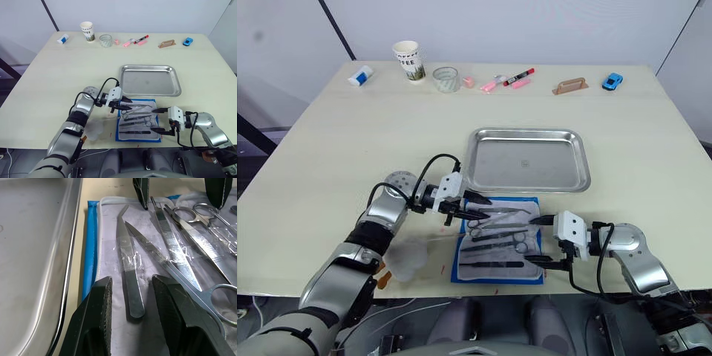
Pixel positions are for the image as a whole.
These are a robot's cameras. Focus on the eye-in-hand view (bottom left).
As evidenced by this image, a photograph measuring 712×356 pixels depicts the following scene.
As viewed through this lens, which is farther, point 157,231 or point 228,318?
point 157,231

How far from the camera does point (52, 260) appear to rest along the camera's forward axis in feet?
0.421

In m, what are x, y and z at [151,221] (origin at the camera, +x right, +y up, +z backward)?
(0.032, 0.043, -0.145)

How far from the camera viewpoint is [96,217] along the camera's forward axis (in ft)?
0.496

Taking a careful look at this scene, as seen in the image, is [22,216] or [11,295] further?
[22,216]

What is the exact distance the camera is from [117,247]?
0.407 ft

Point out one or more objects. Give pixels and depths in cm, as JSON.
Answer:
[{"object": "curved tweezers", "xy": [127, 271], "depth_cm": 10.9}]

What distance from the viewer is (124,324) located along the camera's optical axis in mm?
89

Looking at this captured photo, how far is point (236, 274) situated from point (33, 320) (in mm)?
139

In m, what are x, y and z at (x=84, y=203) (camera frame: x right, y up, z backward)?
(-0.042, 0.078, -0.184)

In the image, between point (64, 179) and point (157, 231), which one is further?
point (64, 179)

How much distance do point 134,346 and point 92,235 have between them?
0.309 ft

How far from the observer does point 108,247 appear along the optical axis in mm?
124

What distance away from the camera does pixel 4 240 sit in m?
0.157

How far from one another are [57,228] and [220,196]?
165mm

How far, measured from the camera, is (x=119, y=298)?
98 mm

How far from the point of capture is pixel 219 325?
81 millimetres
